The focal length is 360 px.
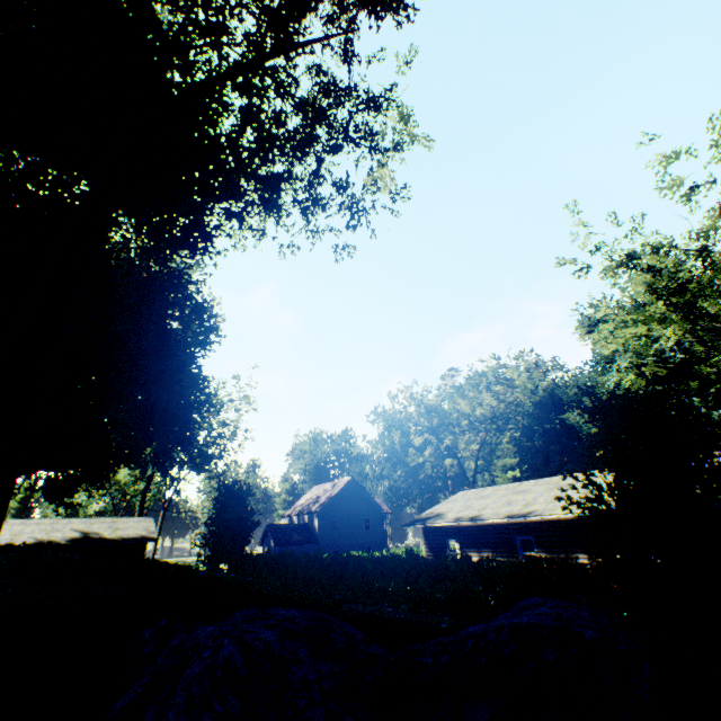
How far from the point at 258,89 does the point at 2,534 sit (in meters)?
38.7

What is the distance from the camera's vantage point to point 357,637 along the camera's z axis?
13.6ft

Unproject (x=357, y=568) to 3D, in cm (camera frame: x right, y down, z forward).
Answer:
(-12, 851, 1476)

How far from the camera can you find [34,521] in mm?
32188

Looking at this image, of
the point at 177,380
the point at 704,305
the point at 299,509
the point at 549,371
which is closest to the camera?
the point at 177,380

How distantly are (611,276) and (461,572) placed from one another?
23.5 meters

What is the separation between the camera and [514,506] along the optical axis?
65.0 ft

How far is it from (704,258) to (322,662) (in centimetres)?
3271

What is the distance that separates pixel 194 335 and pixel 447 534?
22.2m

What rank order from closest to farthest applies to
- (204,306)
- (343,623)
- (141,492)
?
(343,623) → (204,306) → (141,492)

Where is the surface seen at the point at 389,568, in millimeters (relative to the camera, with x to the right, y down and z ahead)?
(1084, 7842, 13602)

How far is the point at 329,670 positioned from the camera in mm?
3551

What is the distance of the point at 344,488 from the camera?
49.2m

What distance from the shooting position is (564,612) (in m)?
4.34

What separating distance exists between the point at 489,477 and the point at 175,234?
6868 centimetres

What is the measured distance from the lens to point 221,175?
9.60m

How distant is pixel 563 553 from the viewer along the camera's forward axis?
1706cm

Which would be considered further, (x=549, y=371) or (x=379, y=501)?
(x=549, y=371)

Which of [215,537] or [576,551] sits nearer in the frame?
[576,551]

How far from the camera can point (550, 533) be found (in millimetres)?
17750

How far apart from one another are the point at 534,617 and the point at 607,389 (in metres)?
58.1

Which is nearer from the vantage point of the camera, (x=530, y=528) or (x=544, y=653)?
(x=544, y=653)

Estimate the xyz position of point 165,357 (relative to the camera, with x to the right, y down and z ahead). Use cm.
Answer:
(-1295, -19, 2389)
